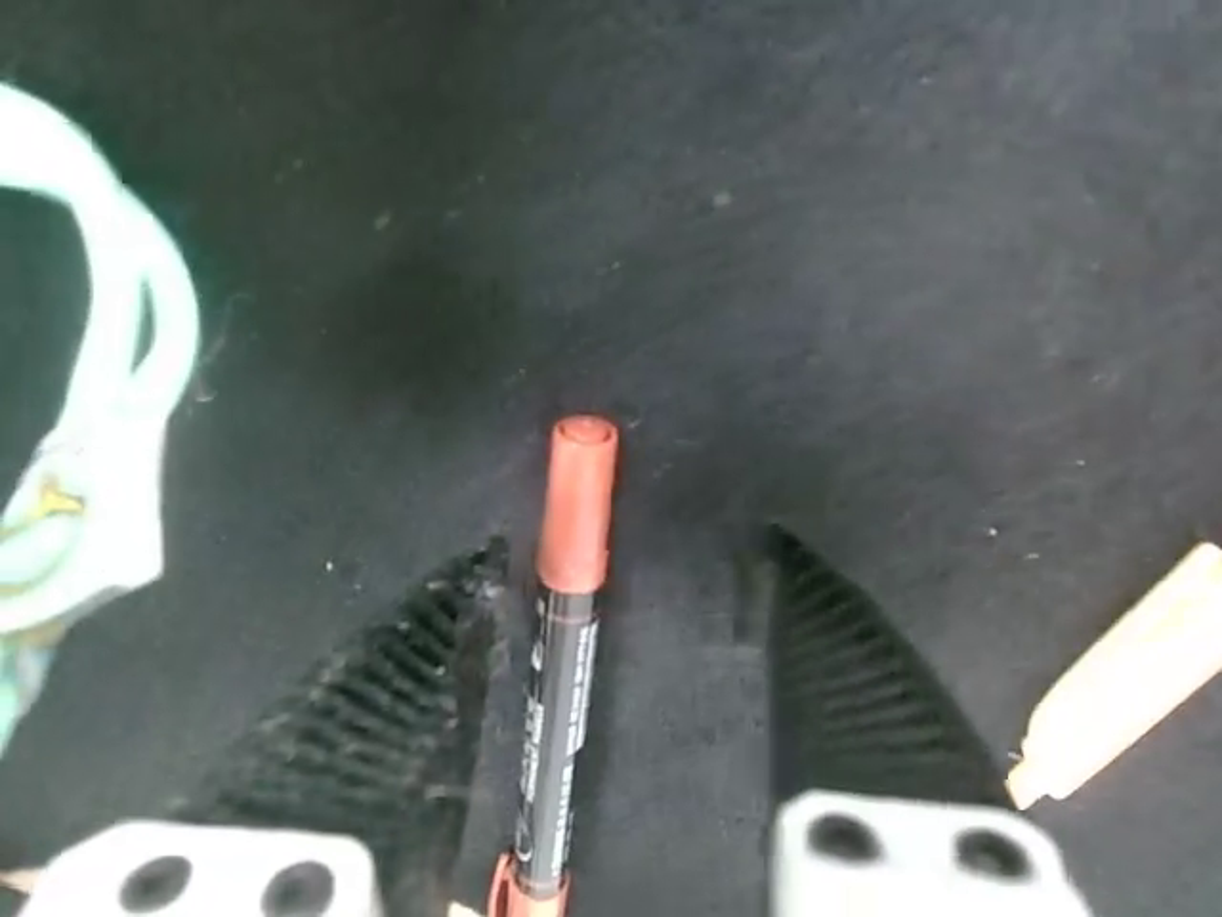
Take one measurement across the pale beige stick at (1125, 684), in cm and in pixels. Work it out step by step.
True size ≈ 1.6 cm
Edges: (1090, 647), (1160, 721)
Size in pixels = sqrt((1160 - 1090)^2 + (721 - 647)^2) = 102 px
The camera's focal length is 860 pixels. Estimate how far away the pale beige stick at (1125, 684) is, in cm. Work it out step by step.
Distance from the camera = focal length * true size / size in pixels = 860 * 1.6 / 102 = 13.5 cm
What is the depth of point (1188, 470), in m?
0.128
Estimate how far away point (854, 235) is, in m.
0.114
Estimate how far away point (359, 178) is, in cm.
11.3
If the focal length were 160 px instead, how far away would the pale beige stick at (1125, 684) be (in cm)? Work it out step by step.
Distance from the camera = focal length * true size / size in pixels = 160 * 1.6 / 102 = 2.5 cm
